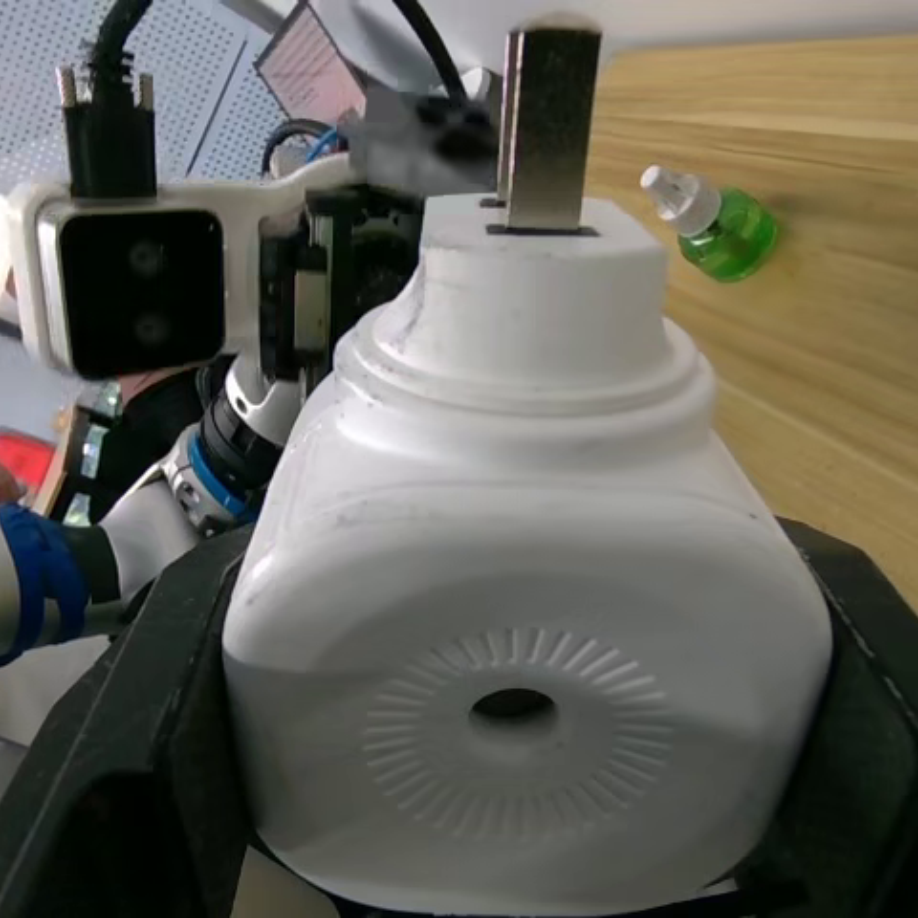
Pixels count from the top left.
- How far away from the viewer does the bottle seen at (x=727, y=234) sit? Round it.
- Depth: 39 cm.
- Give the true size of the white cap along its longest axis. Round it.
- I'd put the white cap at 4 cm.
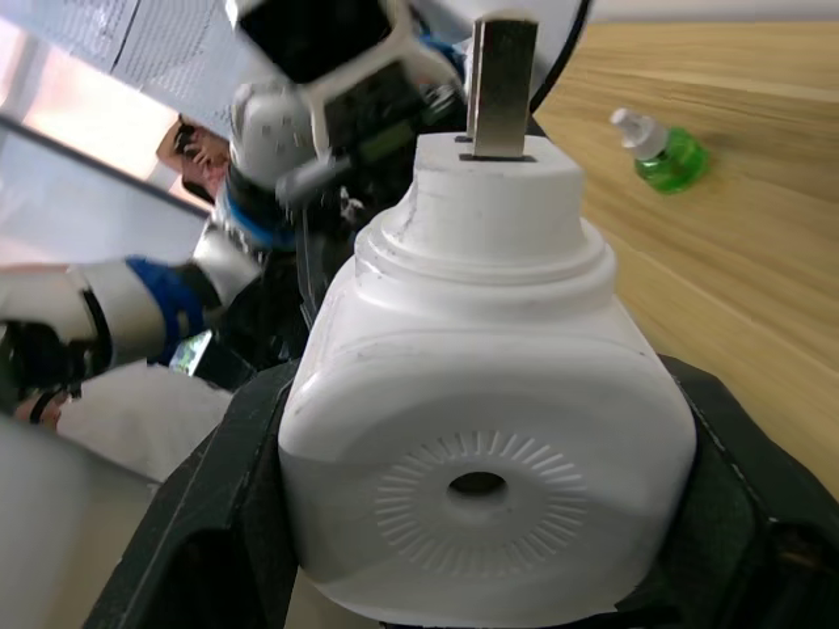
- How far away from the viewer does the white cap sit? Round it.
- Depth: 36 cm.
